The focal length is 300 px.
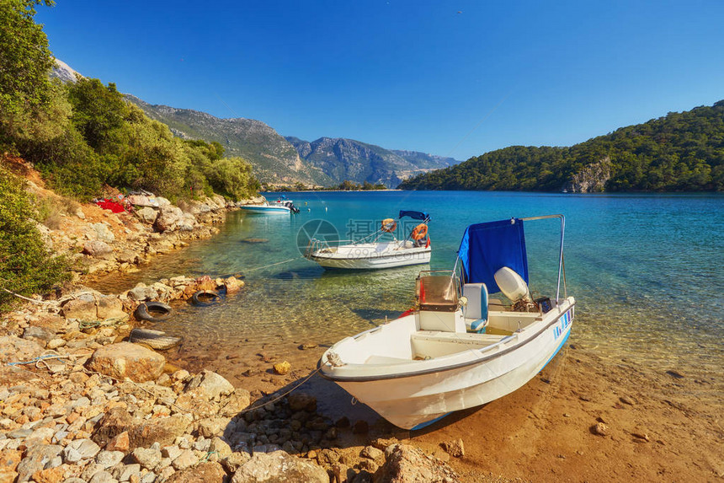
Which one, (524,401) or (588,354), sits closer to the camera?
(524,401)

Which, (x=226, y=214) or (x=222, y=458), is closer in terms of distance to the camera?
(x=222, y=458)

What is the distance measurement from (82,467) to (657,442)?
837cm

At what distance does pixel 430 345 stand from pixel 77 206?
2082 cm

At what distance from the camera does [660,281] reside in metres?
13.7

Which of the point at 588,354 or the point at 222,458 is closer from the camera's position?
the point at 222,458

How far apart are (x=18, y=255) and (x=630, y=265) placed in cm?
2534

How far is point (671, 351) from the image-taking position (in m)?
7.96

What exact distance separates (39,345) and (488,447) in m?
9.27

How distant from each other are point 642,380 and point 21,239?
15643 millimetres

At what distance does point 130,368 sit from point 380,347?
16.3 feet

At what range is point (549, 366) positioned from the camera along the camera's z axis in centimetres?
744

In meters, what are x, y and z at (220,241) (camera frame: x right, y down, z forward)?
(-11.98, 0.00, 25.69)

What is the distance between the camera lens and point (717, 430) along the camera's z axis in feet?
17.3

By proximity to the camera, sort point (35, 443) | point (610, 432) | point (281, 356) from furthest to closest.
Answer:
point (281, 356) → point (610, 432) → point (35, 443)

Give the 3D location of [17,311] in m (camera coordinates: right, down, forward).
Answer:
(-8.98, 1.82, 7.92)

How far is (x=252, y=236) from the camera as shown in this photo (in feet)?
96.6

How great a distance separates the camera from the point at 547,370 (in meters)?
7.26

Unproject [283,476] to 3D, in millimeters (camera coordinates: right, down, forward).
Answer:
(-926, 2763, 3578)

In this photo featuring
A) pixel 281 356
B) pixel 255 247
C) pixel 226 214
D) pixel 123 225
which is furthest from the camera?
pixel 226 214

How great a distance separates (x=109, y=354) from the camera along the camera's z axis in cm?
607

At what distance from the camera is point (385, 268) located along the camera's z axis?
680 inches

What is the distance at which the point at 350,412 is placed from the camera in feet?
19.0
